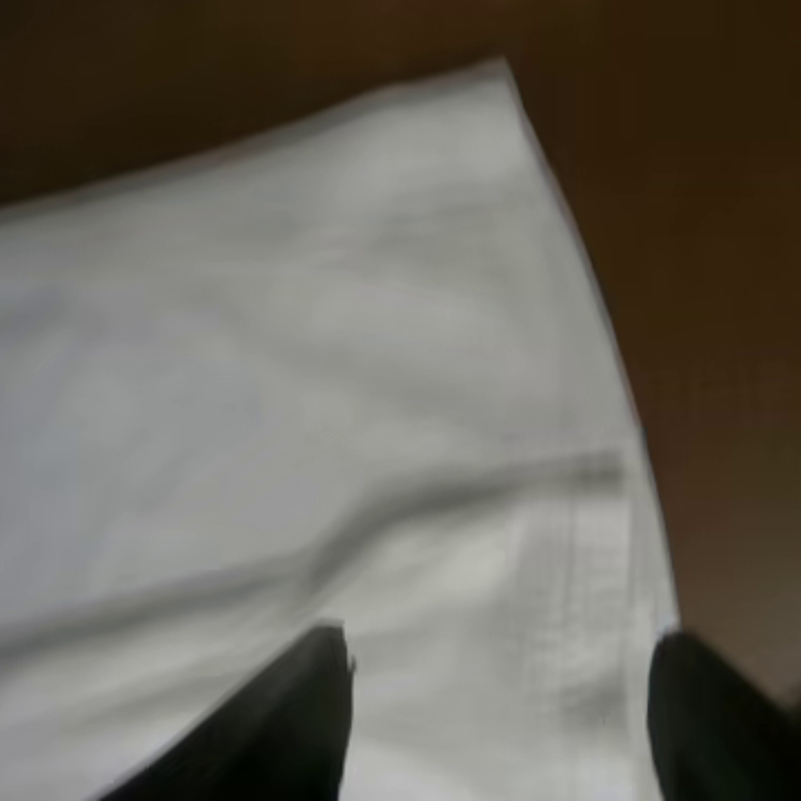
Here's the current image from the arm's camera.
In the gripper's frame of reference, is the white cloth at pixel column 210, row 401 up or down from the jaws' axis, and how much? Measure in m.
Down 0.037 m.
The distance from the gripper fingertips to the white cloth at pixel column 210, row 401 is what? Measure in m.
0.196 m.
